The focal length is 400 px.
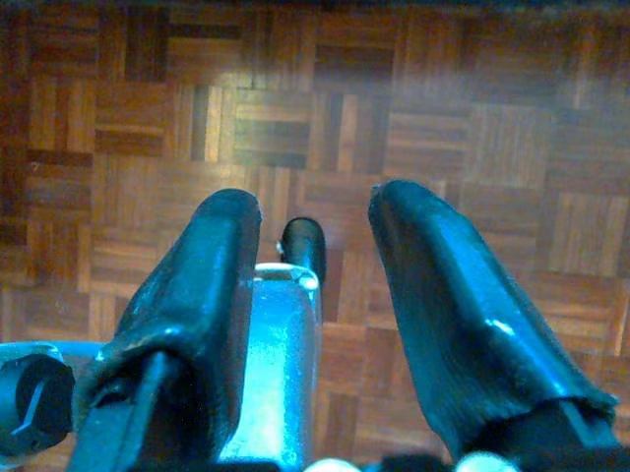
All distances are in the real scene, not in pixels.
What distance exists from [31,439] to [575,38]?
32.91 inches

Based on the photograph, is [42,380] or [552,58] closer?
[42,380]

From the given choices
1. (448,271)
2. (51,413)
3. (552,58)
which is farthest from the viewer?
(552,58)

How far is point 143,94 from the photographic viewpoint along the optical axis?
69.0cm

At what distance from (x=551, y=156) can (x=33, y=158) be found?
900mm

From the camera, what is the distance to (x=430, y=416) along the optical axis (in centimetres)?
7.0

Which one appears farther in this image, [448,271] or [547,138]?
[547,138]

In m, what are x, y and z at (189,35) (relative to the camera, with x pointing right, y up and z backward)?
(-0.208, 0.329, -0.672)

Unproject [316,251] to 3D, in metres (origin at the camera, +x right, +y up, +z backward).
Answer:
(0.006, -0.033, -0.645)

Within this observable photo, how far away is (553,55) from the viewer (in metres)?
0.626

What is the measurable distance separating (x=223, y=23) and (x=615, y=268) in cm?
76.9

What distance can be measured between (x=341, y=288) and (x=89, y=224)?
46.9 centimetres

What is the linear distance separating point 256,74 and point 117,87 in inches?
9.72

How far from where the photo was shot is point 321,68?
65.7cm

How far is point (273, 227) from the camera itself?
68.8 cm

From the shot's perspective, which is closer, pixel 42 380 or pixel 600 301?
pixel 42 380

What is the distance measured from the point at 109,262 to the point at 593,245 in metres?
0.836

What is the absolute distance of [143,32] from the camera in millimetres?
680

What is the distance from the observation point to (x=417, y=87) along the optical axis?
64.8 centimetres

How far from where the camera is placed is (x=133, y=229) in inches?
28.02

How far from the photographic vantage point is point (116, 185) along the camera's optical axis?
70.9 centimetres

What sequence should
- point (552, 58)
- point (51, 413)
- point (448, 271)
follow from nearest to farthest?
1. point (448, 271)
2. point (51, 413)
3. point (552, 58)

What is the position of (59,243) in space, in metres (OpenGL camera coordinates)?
(-0.467, -0.024, -0.733)
